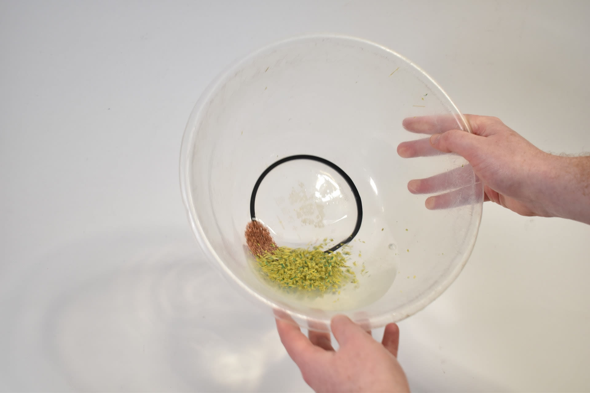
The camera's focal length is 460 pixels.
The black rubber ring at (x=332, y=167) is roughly 15 cm across.
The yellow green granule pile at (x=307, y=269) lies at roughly 52 cm from the camera.
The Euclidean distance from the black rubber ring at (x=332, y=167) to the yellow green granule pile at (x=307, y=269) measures 17 cm.
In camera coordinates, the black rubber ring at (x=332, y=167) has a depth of 63 cm.
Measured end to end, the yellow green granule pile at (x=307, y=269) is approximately 11 cm.
